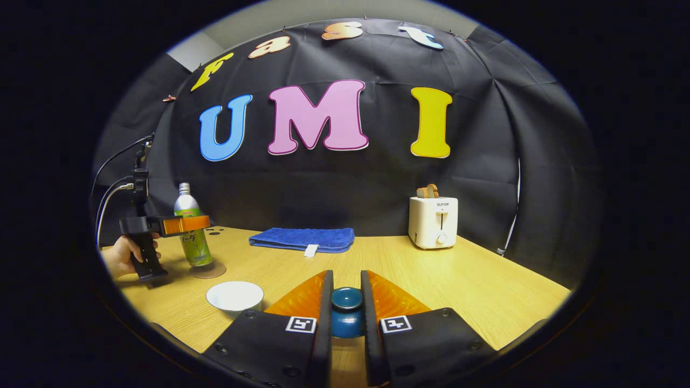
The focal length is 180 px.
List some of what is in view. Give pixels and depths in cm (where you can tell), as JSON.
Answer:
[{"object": "table", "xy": [463, 281], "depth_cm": 24.6}, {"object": "coaster", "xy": [207, 270]}, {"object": "white teacup", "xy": [235, 296]}, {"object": "blue lid", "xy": [346, 310], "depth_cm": 9.2}]

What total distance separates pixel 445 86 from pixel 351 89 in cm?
39.2

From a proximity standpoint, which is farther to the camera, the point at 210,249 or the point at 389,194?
the point at 389,194

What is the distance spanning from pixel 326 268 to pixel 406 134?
56.1 cm

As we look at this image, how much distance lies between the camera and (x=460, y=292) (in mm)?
210

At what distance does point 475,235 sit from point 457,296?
19.06 inches

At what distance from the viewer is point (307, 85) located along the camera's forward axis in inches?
21.59

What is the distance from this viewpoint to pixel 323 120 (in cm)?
58.2

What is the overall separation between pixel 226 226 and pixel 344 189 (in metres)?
0.666

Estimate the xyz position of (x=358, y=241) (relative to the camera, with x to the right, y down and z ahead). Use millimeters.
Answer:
(49, 183, 640)

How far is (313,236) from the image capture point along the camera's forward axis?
2.027ft

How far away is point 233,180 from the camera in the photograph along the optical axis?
0.673 m

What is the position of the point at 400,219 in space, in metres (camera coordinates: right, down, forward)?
(0.219, 0.094, 0.667)

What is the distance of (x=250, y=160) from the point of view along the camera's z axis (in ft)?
2.114

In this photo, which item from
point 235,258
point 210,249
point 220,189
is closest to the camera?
point 235,258

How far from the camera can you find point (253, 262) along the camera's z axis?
0.385 metres

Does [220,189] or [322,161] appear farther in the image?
[220,189]

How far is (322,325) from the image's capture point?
6.4 centimetres
